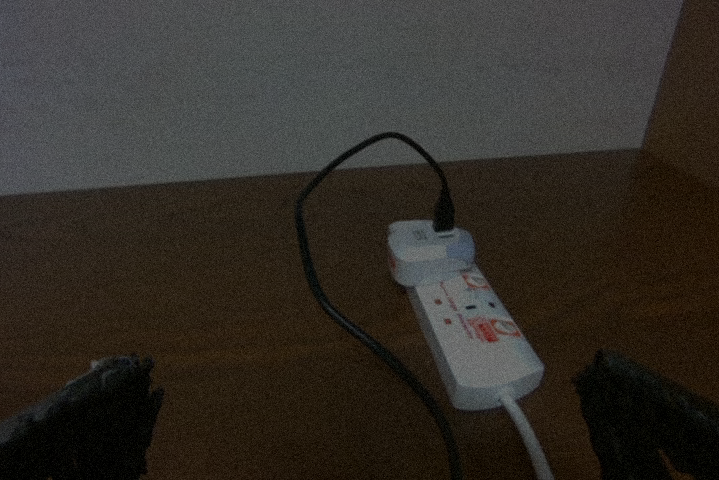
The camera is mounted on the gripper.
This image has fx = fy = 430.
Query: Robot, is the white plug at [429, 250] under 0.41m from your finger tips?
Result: yes
